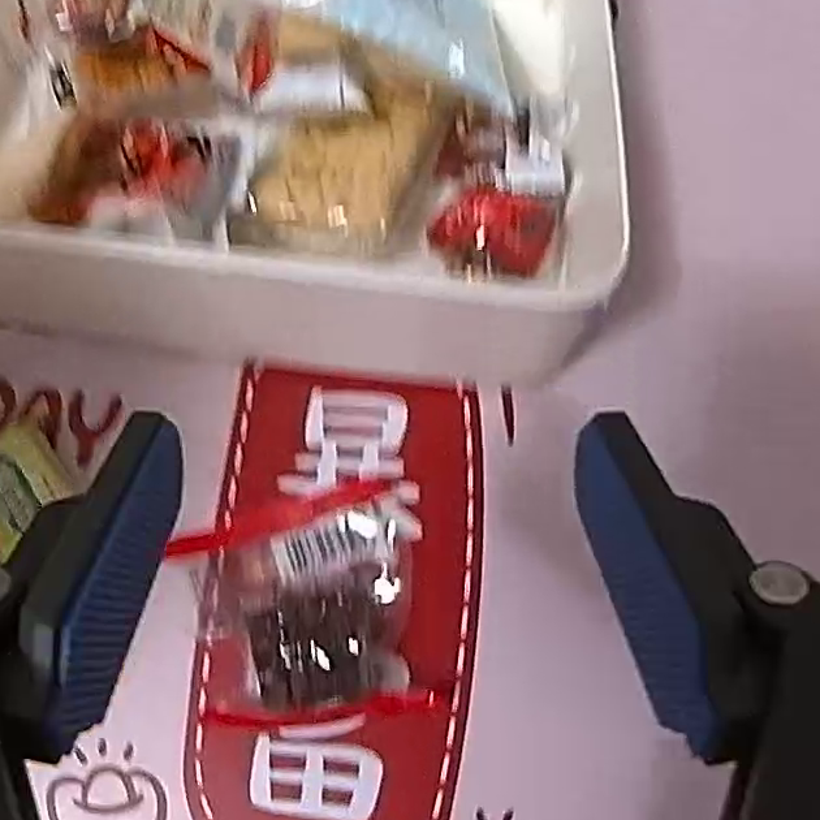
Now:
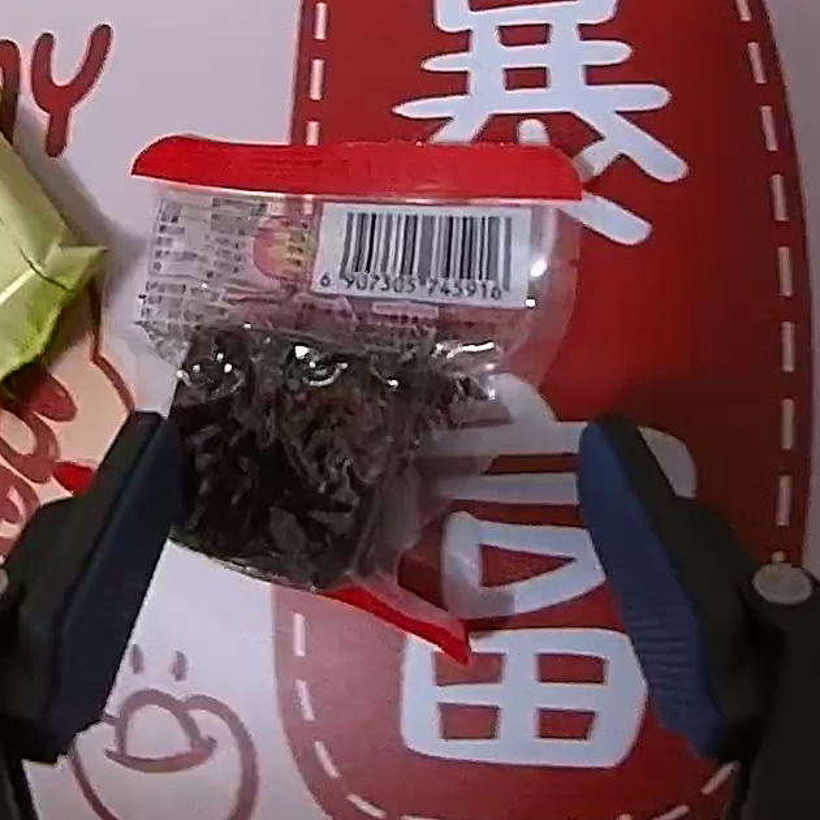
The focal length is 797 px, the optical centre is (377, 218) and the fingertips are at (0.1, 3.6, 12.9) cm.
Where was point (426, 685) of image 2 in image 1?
[264, 768]
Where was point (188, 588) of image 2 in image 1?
[138, 707]
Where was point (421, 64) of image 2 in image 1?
[294, 460]
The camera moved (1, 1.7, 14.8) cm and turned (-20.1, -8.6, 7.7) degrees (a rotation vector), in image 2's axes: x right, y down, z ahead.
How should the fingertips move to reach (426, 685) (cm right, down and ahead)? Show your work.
Same point in image 1: (264, 768)
Lens distortion: too large to triangulate
Depth by eye ≈ 12.4 cm
Right of the camera ≈ 0.9 cm
Down from the camera ≈ 8.3 cm
Offset = (right, down, depth) − fingertips = (0.9, 8.3, 12.4) − (0.1, 3.6, 12.9) = (0.8, 4.7, -0.5) cm
Between the fingers? no
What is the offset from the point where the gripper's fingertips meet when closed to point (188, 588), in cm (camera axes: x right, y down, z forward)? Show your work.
Same point in image 1: (138, 707)
Lens distortion: too large to triangulate
Depth by eye ≈ 13.8 cm
Right of the camera ≈ -3.6 cm
Down from the camera ≈ 7.1 cm
Offset = (right, down, depth) − fingertips = (-3.6, 7.1, 13.8) − (0.1, 3.6, 12.9) = (-3.7, 3.5, 0.9) cm
Between the fingers? no
